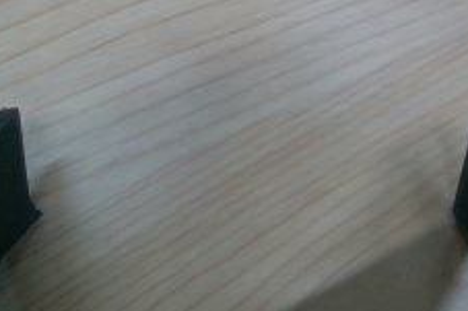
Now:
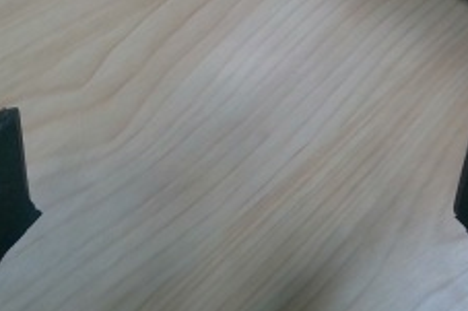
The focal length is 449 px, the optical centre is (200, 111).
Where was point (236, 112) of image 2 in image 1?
out of view
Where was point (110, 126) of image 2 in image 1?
out of view
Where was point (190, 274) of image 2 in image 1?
[438, 53]
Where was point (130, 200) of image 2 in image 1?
out of view
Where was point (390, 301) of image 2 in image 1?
out of view
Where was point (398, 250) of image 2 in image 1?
out of view
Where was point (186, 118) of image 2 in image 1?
out of view
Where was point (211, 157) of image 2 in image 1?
out of view
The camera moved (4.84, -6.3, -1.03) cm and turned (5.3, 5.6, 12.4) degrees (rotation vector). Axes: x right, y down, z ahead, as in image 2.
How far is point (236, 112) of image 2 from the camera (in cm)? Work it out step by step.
In image 1: out of view, so can't triangulate
Depth by eye ~ 15.6 cm
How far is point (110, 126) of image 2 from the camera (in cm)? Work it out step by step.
In image 1: out of view, so can't triangulate
Depth by eye ~ 15.4 cm
